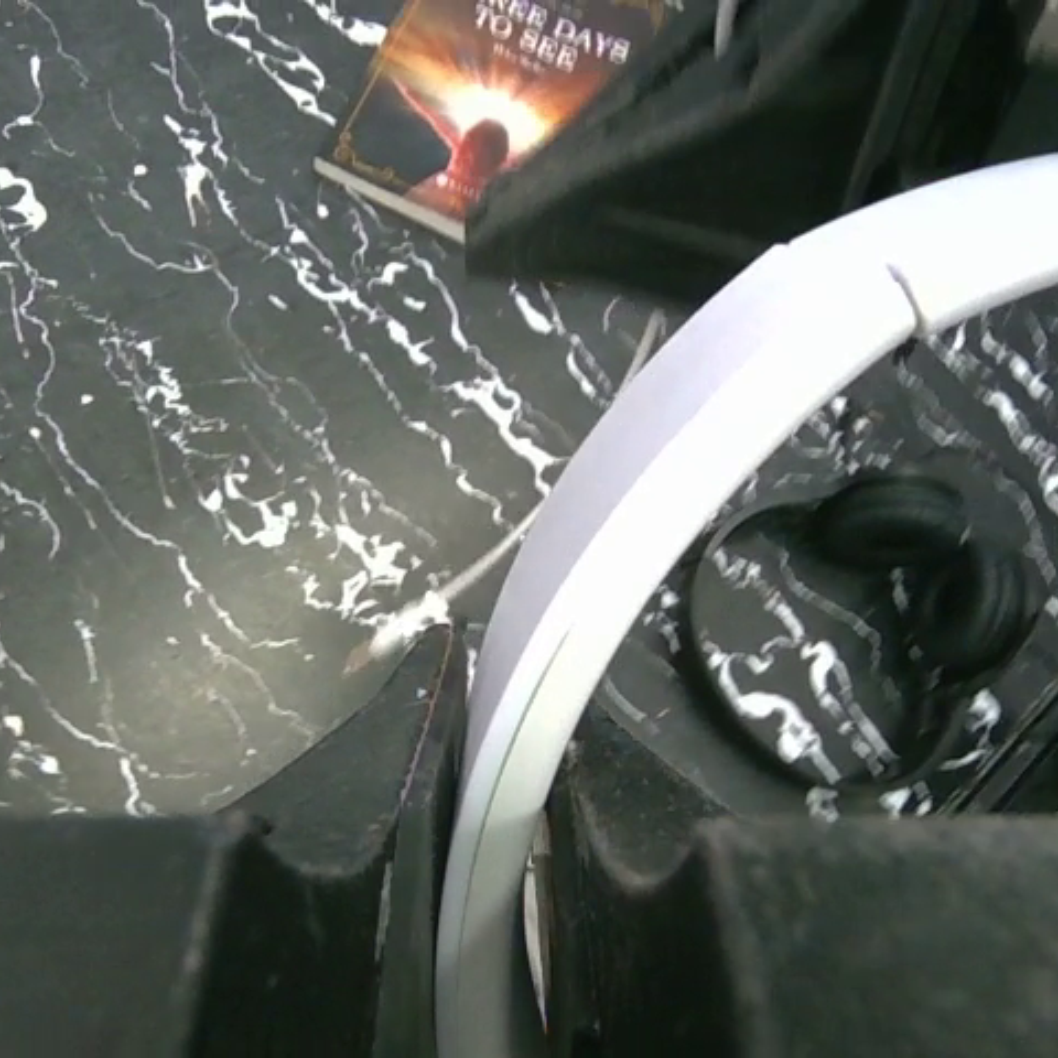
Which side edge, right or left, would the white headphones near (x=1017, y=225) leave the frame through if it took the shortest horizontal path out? right
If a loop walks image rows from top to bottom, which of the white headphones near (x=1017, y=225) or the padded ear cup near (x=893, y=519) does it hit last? the padded ear cup
